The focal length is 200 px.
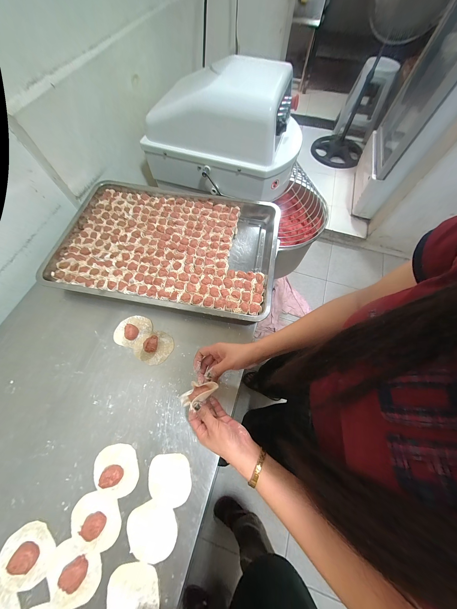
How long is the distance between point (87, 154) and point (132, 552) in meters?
0.95

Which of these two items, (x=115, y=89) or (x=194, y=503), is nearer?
(x=194, y=503)

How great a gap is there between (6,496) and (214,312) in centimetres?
50.7

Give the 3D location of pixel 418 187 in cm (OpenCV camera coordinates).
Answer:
(105.0, -64.7, 107.7)

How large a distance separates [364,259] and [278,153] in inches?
50.35

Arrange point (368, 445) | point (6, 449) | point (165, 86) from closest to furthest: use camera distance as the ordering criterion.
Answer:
point (368, 445)
point (6, 449)
point (165, 86)

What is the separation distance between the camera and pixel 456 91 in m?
0.84

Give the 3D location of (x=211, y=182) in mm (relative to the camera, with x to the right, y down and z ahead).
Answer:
(-63, -443, 710)

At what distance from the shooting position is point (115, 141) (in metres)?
0.66

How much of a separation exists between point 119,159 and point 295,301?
1226 millimetres

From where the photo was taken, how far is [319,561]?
9.07 inches

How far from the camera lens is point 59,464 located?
1.230ft

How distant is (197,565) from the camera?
2.845 ft

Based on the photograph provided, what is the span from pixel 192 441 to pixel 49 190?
2.453 ft

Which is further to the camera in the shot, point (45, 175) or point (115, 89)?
point (115, 89)

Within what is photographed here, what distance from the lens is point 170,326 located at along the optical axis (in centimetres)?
49.5

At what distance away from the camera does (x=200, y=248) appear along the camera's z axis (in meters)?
0.55

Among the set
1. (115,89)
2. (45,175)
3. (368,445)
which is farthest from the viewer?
(115,89)

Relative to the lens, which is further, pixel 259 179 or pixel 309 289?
pixel 309 289

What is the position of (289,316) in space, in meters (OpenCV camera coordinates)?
(0.427, 0.083, 1.374)

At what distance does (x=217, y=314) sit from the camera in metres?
0.46

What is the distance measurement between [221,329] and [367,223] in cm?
165.5

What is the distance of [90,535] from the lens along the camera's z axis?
32.8cm
